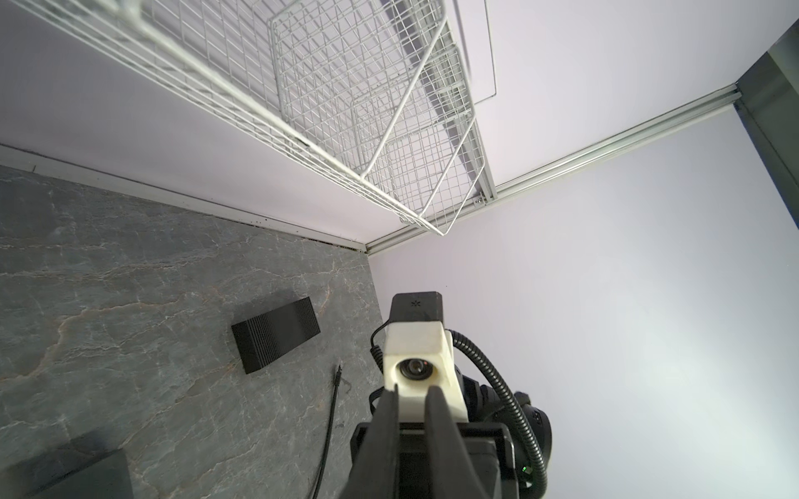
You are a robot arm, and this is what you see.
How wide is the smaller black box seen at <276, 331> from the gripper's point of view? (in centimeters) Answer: 6.4 cm
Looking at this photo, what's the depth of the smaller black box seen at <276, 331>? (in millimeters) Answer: 422 mm
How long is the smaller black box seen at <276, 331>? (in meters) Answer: 0.135 m
